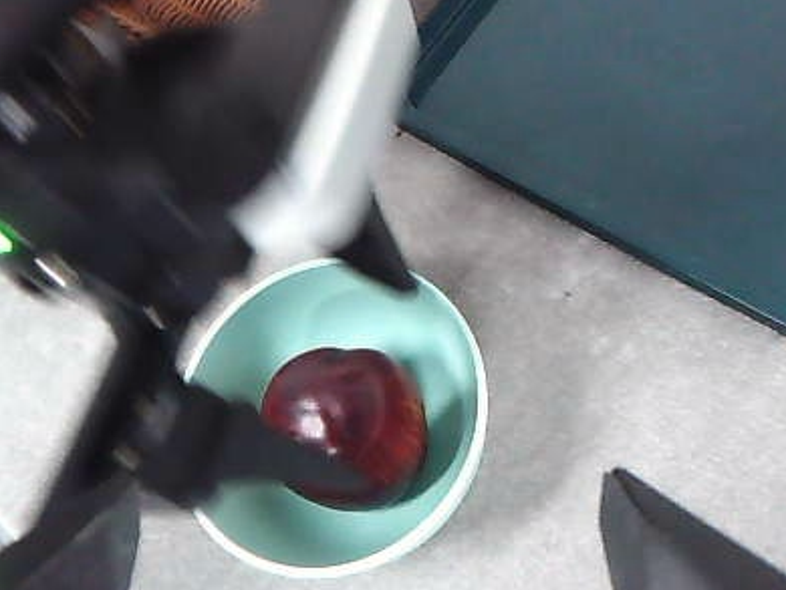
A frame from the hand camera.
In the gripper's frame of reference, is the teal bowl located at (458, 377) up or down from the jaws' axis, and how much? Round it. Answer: down 9 centimetres
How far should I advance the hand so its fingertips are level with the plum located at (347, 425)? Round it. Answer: 17 centimetres
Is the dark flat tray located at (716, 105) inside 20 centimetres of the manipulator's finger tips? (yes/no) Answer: no
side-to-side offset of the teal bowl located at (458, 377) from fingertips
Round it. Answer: right 3 centimetres
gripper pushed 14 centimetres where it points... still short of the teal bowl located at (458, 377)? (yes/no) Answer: yes
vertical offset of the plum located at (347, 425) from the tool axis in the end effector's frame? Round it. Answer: down 9 centimetres
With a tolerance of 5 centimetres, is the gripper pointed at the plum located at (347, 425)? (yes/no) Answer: no
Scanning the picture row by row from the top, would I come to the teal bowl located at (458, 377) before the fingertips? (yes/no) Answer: yes
